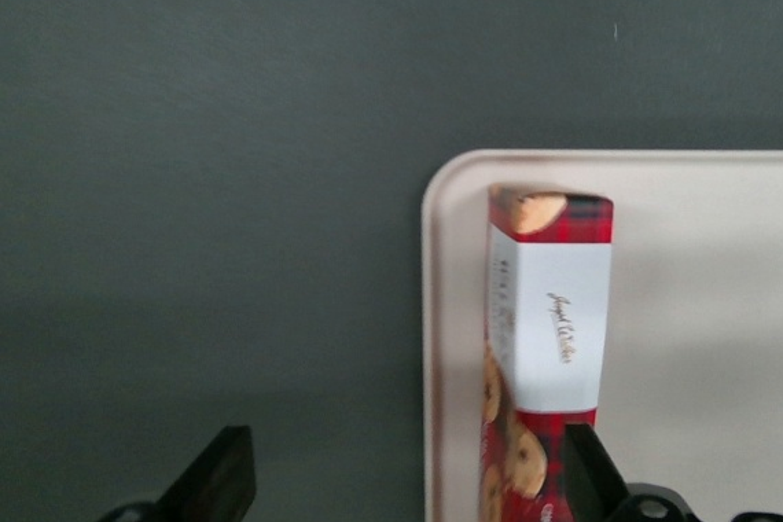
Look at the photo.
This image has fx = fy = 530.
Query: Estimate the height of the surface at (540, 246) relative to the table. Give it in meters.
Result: 0.069 m
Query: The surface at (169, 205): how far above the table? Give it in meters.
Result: 0.000 m
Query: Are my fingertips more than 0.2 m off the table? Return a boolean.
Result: False
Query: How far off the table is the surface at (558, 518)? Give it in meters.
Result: 0.070 m
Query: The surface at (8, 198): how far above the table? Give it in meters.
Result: 0.000 m
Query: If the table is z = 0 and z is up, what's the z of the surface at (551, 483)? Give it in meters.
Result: 0.070 m
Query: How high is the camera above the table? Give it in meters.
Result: 0.250 m
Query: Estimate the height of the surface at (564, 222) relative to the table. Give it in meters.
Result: 0.069 m
